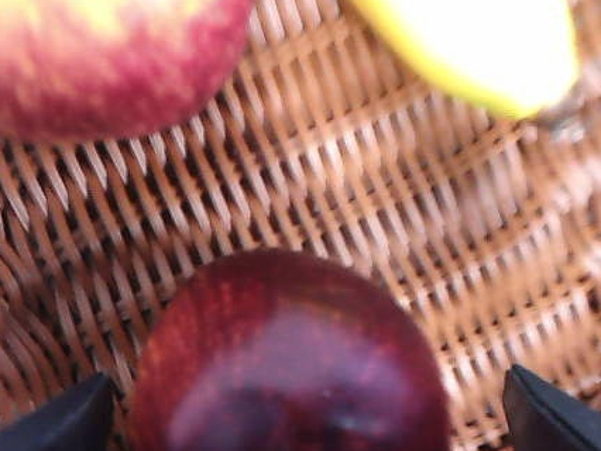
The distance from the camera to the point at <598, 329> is 0.170 m.
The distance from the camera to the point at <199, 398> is 0.101 m.
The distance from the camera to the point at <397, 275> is 0.169 m.
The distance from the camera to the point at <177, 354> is 0.107 m.
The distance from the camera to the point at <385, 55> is 0.168 m.
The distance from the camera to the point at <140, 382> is 0.113 m.
